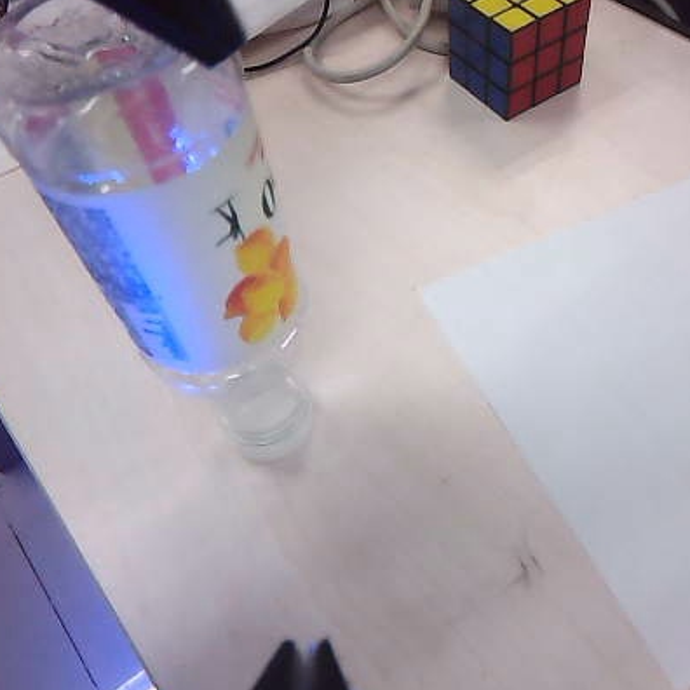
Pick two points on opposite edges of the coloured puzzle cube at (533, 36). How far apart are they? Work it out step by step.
Physical size: about 7.7 cm
Opposite edges: (450, 36), (584, 36)
Apparent size = 584 - 450 = 134 px
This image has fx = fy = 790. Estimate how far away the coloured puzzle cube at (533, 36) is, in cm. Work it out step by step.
Depth = focal length * physical size / apparent size = 790 * 7.7 / 134 = 45.4 cm
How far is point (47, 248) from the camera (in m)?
0.44
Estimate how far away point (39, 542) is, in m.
1.31
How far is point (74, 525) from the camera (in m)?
0.34
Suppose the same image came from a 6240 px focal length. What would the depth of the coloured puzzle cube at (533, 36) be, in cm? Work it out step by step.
Depth = focal length * physical size / apparent size = 6240 * 7.7 / 134 = 358.6 cm
